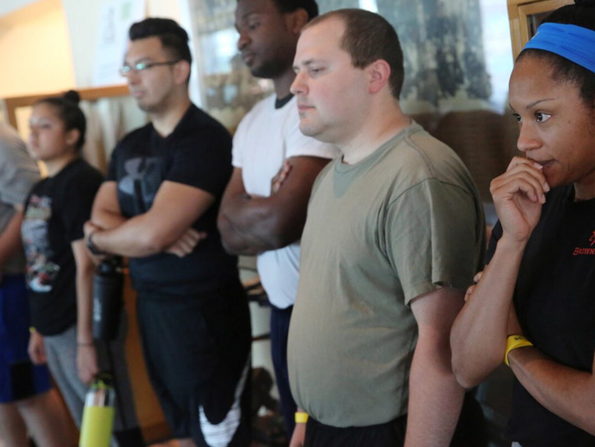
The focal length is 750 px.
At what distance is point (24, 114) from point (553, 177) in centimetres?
665

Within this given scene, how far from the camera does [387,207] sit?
4.72ft

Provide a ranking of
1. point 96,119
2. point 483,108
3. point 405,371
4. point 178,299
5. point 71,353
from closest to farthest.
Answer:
point 405,371 → point 483,108 → point 178,299 → point 71,353 → point 96,119

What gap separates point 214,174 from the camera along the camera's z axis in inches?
90.6

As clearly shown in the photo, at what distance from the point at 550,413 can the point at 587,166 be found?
1.26 ft

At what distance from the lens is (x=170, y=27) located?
2.48 meters

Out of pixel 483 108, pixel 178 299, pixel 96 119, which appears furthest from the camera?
pixel 96 119

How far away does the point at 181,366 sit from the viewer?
232 centimetres

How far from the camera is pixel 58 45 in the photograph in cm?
718

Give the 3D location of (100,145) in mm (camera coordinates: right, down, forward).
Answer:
(-1078, -427, 4119)

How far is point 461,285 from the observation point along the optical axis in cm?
139

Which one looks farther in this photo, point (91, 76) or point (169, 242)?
point (91, 76)

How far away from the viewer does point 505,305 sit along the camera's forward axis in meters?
1.16

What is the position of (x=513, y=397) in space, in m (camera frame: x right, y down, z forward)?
(0.36, 0.29, 1.27)

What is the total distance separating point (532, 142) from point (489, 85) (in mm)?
831

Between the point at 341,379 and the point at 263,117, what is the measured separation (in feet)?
3.06

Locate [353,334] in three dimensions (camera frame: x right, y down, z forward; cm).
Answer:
(11, 22, 149)

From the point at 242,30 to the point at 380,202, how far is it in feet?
3.09

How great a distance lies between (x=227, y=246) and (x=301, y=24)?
67 centimetres

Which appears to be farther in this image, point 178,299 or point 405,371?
point 178,299

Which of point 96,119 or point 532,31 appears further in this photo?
point 96,119

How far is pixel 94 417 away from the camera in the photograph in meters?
2.59

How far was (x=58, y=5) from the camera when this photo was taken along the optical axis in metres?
5.49
